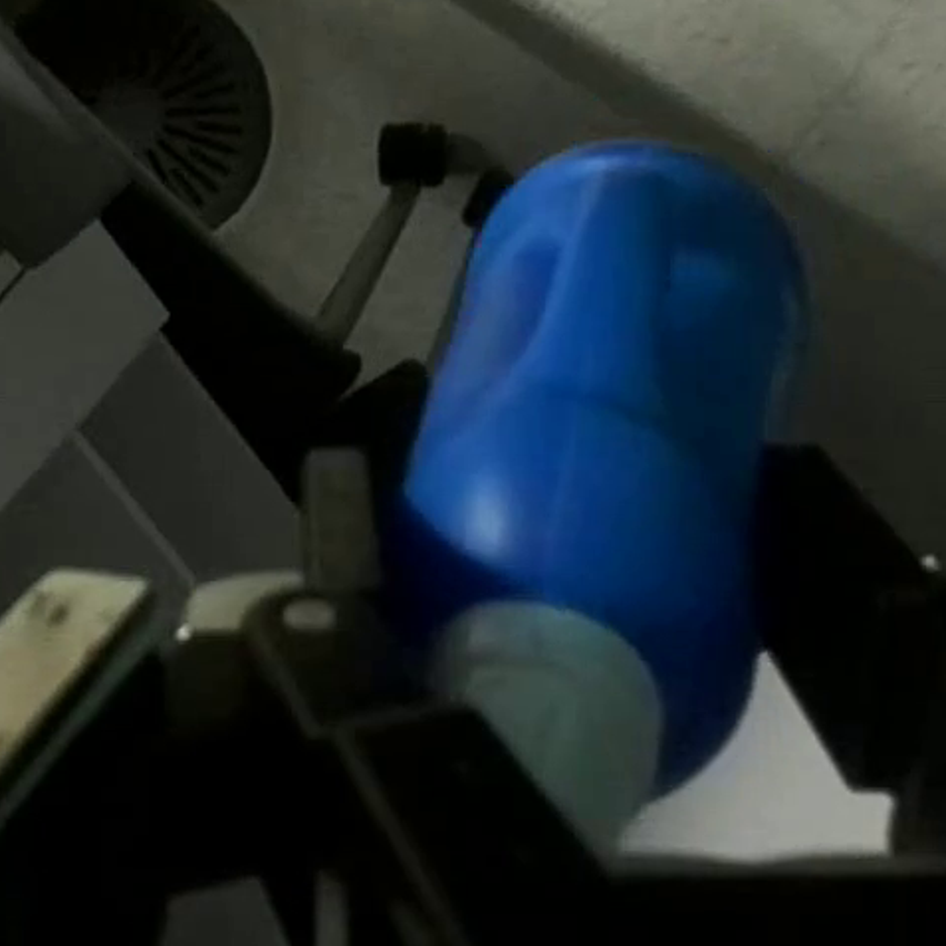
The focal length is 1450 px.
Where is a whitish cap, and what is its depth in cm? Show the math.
Location: (552, 689)
Endpoints: (475, 610), (653, 789)
Apparent size = √((653 − 475)² + (789 − 610)²) = 252 px
Physical size ≈ 2.3 cm
Distance = focal length × physical size ÷ apparent size = 1450 × 2.3 ÷ 252 = 13.2 cm
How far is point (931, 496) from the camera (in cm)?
116.5
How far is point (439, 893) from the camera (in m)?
0.085
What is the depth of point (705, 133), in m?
1.104
